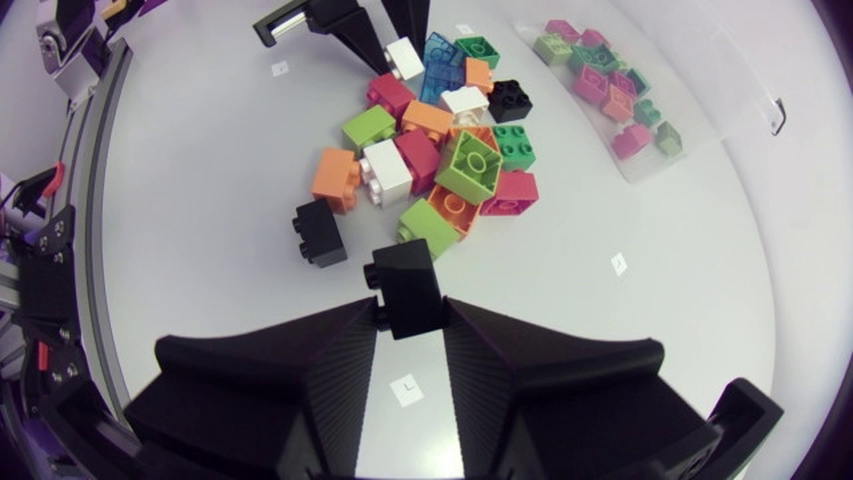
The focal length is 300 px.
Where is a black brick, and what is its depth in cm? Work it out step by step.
Position in the image: (404, 279)
Opposite edges: (392, 245), (415, 333)
Apparent size = √((415 - 392)² + (333 - 245)²) = 91 px
Actual size ≈ 3.0 cm
Depth = focal length · actual size / apparent size = 300 · 3.0 / 91 = 9.9 cm
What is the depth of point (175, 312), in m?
0.16
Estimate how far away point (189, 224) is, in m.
0.18
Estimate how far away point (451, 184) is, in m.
0.17
